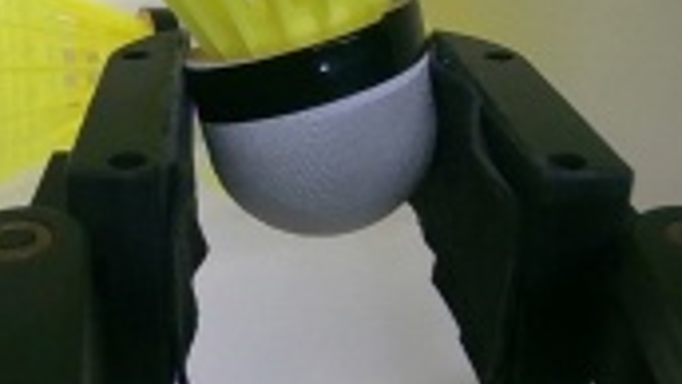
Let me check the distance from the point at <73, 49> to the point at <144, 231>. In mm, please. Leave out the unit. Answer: 110
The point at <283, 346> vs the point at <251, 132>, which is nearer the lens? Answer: point at <251, 132>
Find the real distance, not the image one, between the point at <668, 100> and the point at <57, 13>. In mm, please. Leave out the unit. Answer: 145
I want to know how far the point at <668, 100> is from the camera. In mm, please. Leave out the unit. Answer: 216
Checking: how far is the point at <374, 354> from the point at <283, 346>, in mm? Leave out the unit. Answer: 23
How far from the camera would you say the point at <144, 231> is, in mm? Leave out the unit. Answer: 78
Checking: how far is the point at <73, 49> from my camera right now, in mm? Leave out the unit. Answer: 175
